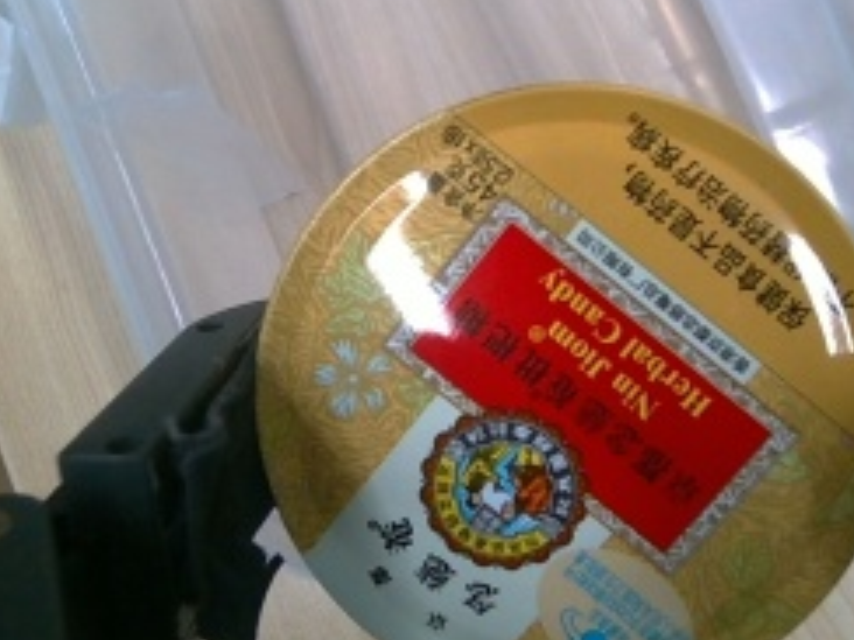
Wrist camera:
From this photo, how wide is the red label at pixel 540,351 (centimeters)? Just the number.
1.3

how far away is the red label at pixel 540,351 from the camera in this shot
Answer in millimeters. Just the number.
73

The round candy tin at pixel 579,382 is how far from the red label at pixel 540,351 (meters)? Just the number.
0.005

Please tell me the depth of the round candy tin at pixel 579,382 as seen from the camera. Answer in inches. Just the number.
2.9

